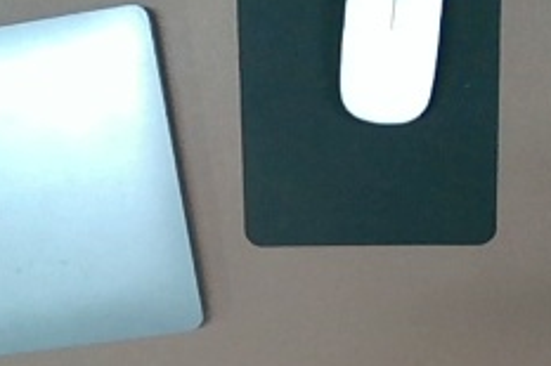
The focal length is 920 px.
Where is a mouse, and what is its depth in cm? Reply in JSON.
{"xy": [393, 10], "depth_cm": 55.2}
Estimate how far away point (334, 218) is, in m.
0.600
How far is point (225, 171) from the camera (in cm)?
59.6
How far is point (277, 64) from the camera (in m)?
0.579
